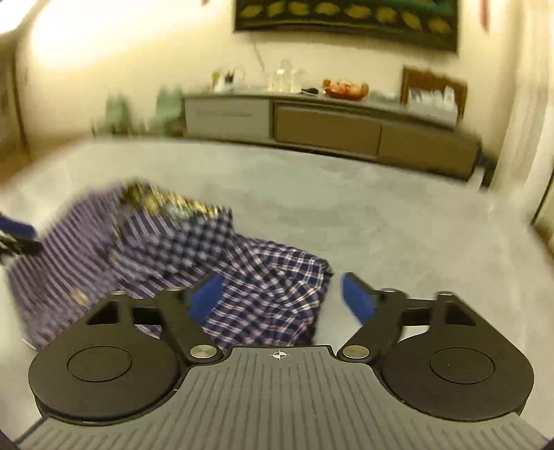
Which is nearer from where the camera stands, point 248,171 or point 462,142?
point 248,171

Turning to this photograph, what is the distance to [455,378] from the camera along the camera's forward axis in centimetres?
4.4

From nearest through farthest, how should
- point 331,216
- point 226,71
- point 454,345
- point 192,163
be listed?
point 454,345 → point 331,216 → point 192,163 → point 226,71

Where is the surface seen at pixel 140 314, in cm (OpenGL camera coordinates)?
(-5.1, -3.1, -7.9)

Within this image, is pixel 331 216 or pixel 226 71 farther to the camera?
pixel 226 71

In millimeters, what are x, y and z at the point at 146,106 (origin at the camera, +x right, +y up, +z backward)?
(-1140, 1023, -1756)

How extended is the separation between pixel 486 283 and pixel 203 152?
658 millimetres

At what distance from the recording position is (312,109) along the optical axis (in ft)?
4.049

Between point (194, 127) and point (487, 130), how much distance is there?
192.5 cm

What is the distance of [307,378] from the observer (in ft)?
0.172

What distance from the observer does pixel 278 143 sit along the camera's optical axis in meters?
1.364

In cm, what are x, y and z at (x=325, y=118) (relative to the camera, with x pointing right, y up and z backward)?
(22.3, 56.5, -121.7)

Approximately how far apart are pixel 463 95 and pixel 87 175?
6.103 feet

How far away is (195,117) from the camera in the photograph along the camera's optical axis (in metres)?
1.410

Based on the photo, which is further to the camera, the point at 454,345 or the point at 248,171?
the point at 248,171

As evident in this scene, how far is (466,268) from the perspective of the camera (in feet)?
1.015

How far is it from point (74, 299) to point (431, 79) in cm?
177.3

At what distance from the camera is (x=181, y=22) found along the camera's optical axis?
129.9cm

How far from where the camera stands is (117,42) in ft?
4.731

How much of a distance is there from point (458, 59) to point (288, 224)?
162.7cm

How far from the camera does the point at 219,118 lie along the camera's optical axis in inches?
54.31

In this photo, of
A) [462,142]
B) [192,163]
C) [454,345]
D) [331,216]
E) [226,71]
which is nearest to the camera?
[454,345]

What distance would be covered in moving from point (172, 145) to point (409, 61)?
141.1 centimetres
